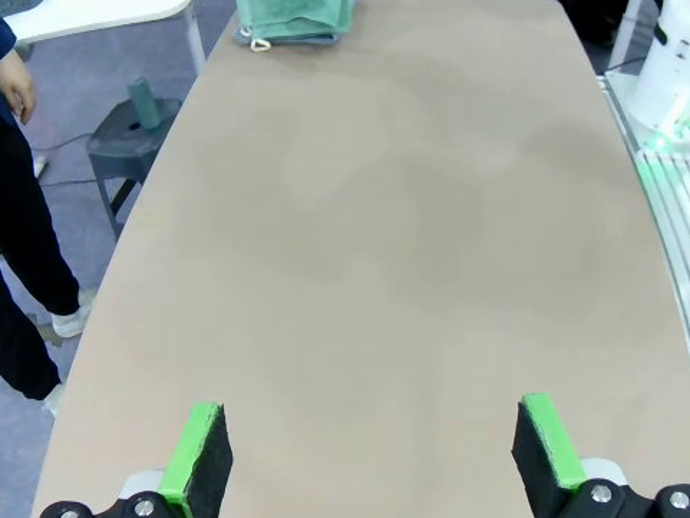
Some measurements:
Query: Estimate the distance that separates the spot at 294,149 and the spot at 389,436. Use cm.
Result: 35.9 centimetres
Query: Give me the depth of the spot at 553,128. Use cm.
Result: 61.9 centimetres
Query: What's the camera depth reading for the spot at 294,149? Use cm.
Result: 61.5 centimetres
